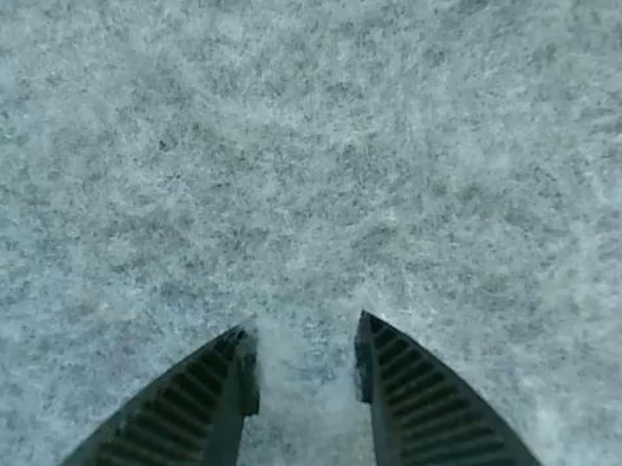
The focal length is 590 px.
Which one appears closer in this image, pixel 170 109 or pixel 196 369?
pixel 196 369

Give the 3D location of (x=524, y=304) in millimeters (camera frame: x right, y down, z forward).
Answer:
(45, 15, 128)

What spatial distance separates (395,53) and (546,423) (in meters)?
0.086

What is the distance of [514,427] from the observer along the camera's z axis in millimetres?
125

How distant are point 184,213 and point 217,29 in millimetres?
43

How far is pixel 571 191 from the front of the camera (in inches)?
5.14

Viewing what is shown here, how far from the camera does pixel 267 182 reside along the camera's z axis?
133 millimetres

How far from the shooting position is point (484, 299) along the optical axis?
12.8 centimetres

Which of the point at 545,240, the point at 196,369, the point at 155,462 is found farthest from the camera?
the point at 545,240

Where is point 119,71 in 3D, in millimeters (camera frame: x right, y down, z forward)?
(-44, -37, 137)

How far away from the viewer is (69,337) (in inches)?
5.10

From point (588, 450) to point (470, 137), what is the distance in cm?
7.0

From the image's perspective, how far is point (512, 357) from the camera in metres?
0.126

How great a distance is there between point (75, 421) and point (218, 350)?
41mm

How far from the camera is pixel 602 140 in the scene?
5.19 inches

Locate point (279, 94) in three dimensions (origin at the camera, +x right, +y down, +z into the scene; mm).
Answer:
(-7, -31, 135)

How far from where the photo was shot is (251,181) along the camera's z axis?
13.3 centimetres

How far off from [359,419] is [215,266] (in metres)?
0.045

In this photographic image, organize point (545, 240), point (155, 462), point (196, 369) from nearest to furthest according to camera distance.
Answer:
point (155, 462) → point (196, 369) → point (545, 240)

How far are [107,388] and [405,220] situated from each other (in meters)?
0.075

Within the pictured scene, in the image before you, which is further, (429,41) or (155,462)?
(429,41)

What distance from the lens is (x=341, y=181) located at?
0.434 feet

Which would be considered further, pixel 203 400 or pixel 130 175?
pixel 130 175
